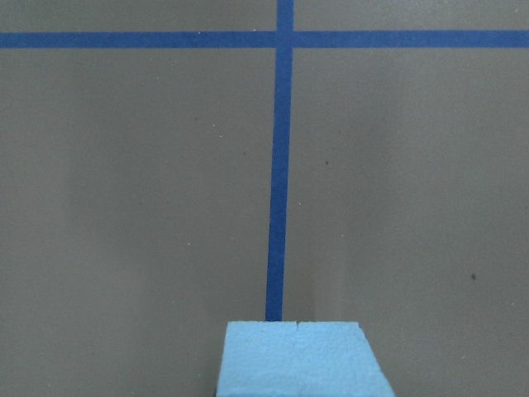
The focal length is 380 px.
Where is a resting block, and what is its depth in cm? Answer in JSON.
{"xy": [279, 359], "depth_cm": 13.9}
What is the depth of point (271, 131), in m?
0.228
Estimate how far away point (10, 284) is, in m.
0.242
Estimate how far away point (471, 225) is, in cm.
21.9
